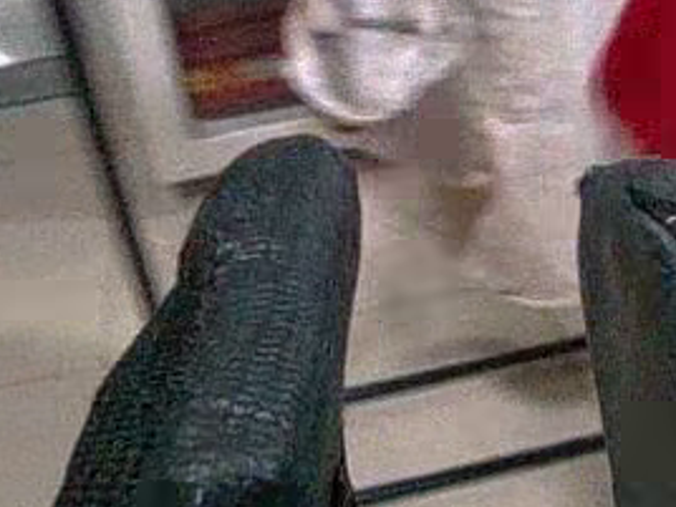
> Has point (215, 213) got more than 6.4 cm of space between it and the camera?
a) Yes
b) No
a
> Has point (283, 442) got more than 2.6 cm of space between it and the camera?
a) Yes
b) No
a
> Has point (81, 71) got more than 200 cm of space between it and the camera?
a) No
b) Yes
a
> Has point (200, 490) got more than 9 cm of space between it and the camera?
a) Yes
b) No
b
